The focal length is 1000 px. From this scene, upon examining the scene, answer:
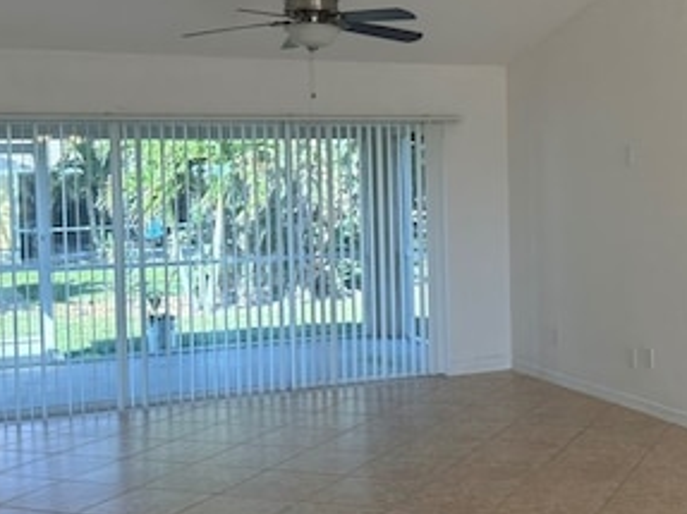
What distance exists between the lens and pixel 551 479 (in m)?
5.02

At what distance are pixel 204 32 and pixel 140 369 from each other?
2.41m

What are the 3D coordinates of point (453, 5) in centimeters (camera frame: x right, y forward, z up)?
(74, 658, 168)

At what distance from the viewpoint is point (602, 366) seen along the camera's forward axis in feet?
22.1

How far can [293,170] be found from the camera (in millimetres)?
7320

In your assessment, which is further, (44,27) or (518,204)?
(518,204)

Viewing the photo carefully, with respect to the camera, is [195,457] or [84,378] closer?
[195,457]

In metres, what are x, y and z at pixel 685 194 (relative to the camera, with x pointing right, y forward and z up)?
(2.03, 5.72, 0.37)

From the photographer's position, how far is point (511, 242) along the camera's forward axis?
310 inches

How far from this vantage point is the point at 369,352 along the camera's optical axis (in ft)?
25.3

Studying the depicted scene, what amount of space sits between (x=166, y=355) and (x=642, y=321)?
3.29m

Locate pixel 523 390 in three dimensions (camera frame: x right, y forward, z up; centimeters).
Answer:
(130, 717, -97)

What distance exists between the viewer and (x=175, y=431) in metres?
6.45

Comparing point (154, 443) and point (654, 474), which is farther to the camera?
point (154, 443)

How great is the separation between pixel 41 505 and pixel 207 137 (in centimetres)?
295

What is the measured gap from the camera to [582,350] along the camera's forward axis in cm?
696

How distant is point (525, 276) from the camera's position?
7.69 m

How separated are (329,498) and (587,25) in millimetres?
3704

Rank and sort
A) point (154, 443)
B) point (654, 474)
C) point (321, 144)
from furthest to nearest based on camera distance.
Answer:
point (321, 144), point (154, 443), point (654, 474)

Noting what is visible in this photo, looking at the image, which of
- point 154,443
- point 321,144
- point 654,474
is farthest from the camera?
point 321,144

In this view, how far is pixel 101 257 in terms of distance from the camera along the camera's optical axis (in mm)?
6977

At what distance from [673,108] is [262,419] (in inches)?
129

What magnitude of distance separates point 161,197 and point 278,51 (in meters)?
1.30
